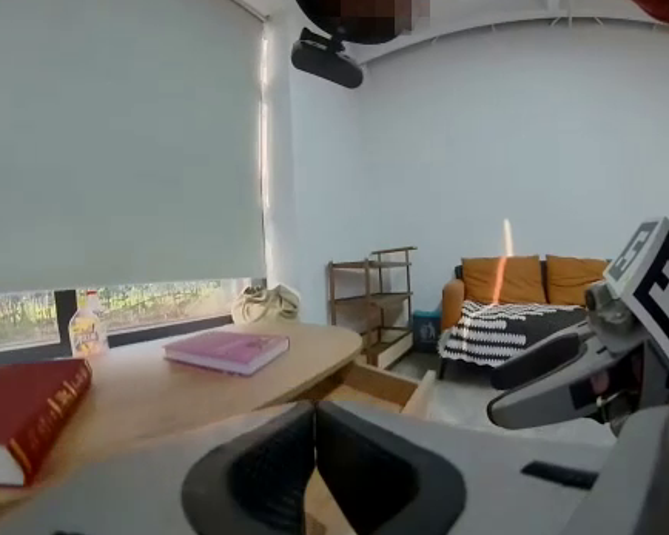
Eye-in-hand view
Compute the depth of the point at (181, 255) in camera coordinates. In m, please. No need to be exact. Approximately 0.82 m
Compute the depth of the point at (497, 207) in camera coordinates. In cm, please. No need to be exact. Approximately 157 cm
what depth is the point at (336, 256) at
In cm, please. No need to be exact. Approximately 146 cm
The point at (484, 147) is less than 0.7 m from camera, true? No
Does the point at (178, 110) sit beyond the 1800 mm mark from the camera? No
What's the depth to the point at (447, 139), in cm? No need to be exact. Approximately 170 cm
